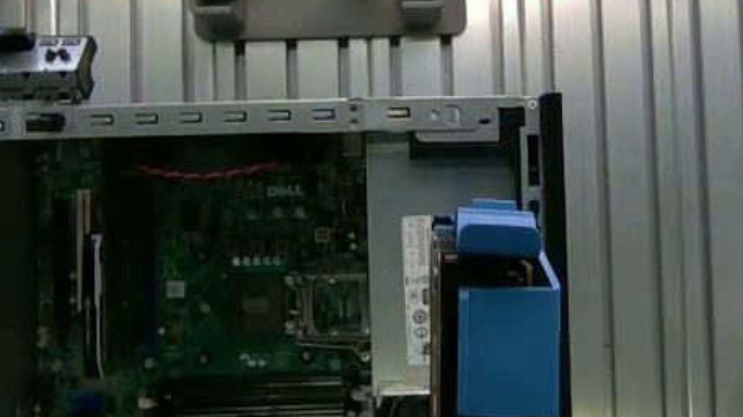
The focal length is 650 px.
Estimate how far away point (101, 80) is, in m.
0.48
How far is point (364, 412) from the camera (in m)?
0.47
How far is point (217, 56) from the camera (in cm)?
49.0
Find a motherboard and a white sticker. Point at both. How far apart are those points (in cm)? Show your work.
Motherboard: at (204, 263), depth ≈ 46.9 cm
White sticker: at (414, 225), depth ≈ 33.8 cm
Difference across the image ≈ 16.5 cm
Depth difference = 46.9 - 33.8 = 13.1 cm
Straight-line distance = √(difference across the image² + depth difference²) = √(16.5² + 13.1²) = 21.1 cm
